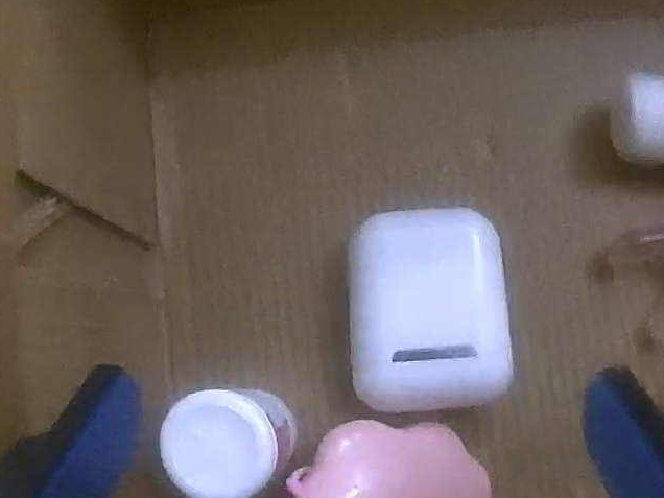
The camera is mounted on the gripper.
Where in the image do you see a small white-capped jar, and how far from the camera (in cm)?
column 219, row 447, 13 cm

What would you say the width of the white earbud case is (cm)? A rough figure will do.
4 cm

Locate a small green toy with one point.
There isn't a small green toy in this view.

